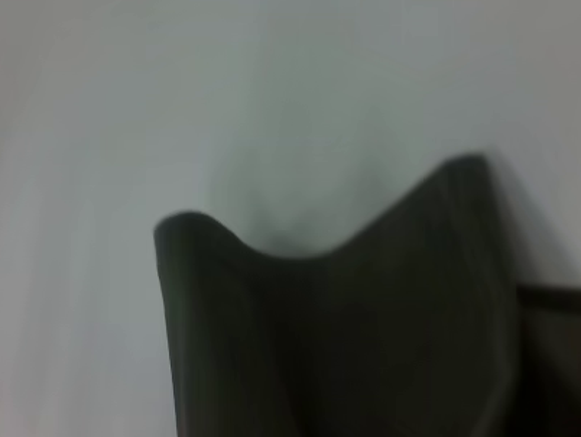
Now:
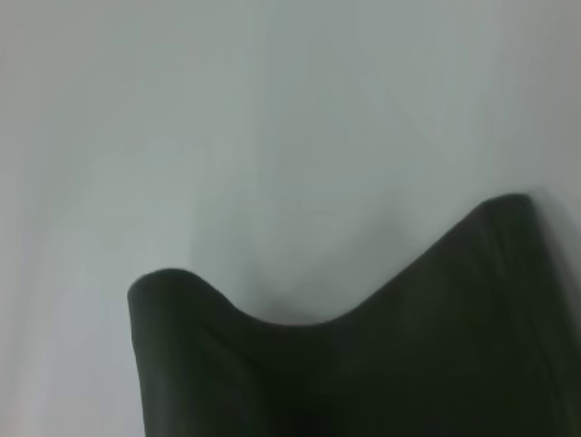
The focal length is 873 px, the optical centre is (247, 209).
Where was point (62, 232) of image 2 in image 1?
[94, 172]
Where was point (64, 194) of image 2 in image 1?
[95, 138]
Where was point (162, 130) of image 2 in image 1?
[182, 84]
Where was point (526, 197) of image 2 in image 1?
[481, 155]
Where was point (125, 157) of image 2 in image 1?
[149, 106]
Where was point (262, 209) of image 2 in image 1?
[266, 158]
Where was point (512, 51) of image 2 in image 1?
[476, 31]
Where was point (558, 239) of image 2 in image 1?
[503, 192]
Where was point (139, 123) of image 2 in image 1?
[162, 77]
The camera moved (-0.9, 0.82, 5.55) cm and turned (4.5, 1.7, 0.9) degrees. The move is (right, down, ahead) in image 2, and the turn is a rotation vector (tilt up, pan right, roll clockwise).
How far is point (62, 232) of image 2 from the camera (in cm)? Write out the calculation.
Same point in image 1: (94, 172)
Lens distortion: small
Without the rotation = (94, 172) rotated by (-4.5, -1.7, -0.9) degrees = (67, 243)
Parallax in y = 243 - 232 = 11 px
Pixels from centre = 243 - 209 = 34 px
Depth = (focal length · move down - pixels from centre · move ahead) / parallax = (873 · 0.82 - 34 · 5.55) / 11 = (715.86 - 188.7) / 11 = 527.16 / 11 = 47.9 cm
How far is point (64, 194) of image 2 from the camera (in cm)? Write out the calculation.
Same point in image 1: (95, 138)
Lens distortion: small
Without the rotation = (95, 138) rotated by (-4.5, -1.7, -0.9) degrees = (68, 209)
Parallax in y = 209 - 194 = 15 px
Pixels from centre = 209 - 209 = 0 px
Depth = (focal length · move down - pixels from centre · move ahead) / parallax = (873 · 0.82 - 0 · 5.55) / 15 = (715.86 - 0) / 15 = 715.86 / 15 = 47.7 cm
